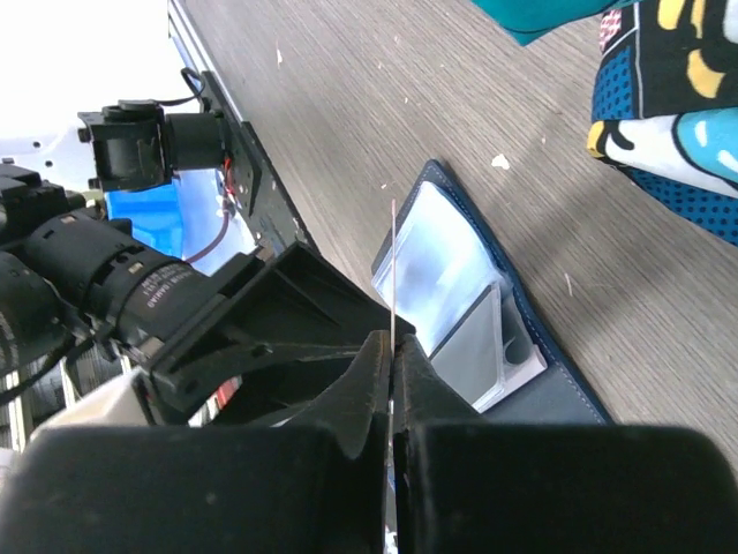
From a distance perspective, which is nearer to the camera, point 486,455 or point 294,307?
point 486,455

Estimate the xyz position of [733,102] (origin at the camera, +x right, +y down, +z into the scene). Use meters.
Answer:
(0.084, -0.040, 0.109)

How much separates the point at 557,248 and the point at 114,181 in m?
0.459

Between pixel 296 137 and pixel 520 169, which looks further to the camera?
pixel 296 137

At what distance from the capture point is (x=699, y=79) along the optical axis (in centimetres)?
11.6

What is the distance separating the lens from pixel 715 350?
0.515 feet

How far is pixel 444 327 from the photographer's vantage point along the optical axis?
0.938ft

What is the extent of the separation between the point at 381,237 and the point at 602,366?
17.6cm

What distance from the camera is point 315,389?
0.922 ft

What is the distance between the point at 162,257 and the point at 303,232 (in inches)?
7.57

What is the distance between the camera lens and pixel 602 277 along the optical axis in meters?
0.190

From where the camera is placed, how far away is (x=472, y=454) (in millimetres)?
32

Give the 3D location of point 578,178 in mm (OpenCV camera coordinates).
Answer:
(83, -39, 193)

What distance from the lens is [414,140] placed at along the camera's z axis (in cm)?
28.4

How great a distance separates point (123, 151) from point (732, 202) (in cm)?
51.6

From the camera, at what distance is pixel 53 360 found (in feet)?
0.879

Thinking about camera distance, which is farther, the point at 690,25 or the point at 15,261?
the point at 15,261

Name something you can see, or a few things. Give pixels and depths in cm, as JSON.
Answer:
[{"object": "holder", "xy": [473, 313], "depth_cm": 25.9}]
